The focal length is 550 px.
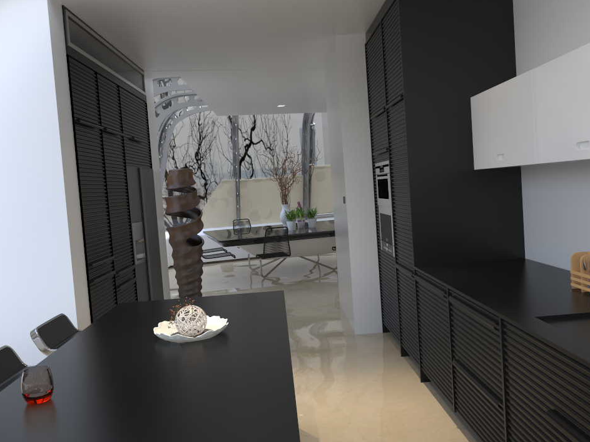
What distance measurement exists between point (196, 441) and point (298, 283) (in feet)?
23.5

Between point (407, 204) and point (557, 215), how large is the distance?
3.35ft

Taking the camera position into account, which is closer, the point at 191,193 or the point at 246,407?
the point at 246,407

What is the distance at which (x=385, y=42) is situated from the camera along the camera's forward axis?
4.40 meters

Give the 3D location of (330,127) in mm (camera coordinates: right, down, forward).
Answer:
(414, -1100, 6540)

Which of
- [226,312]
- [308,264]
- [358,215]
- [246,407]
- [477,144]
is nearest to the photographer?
[246,407]

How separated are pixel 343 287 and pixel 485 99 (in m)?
3.11

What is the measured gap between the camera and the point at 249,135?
11777 mm

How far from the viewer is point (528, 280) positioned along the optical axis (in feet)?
10.5

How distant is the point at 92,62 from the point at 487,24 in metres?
3.07

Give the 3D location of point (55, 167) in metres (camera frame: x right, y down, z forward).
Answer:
(-1.63, -0.37, 3.78)

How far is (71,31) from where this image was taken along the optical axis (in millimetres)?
4592

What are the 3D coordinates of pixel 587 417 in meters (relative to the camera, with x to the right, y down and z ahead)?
(0.97, 0.65, 1.85)

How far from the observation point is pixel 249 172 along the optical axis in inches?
474

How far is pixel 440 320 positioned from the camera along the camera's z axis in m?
3.47

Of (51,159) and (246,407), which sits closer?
(246,407)

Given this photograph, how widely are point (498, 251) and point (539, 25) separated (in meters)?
1.56

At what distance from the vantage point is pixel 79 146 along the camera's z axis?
13.5 feet

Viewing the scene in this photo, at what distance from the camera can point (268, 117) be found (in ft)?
38.3

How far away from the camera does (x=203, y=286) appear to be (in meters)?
8.96

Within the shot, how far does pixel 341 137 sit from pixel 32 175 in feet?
9.23

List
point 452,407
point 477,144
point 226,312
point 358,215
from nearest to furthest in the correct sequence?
point 226,312 < point 452,407 < point 477,144 < point 358,215

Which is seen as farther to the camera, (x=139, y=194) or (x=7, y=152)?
(x=139, y=194)
